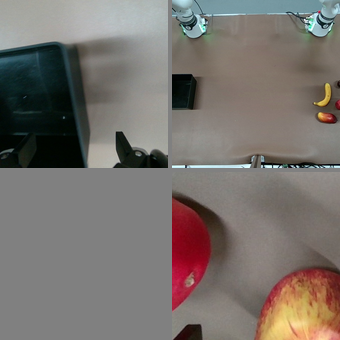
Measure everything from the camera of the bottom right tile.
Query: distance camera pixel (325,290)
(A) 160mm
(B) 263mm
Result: A
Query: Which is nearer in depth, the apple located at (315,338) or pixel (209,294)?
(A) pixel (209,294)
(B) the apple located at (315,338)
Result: B
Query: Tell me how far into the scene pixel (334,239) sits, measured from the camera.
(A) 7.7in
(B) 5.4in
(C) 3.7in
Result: A
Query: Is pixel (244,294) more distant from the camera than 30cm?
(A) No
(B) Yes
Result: A
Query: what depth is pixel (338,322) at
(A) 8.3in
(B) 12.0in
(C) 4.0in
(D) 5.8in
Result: D
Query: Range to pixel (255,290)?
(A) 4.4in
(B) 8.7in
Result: B
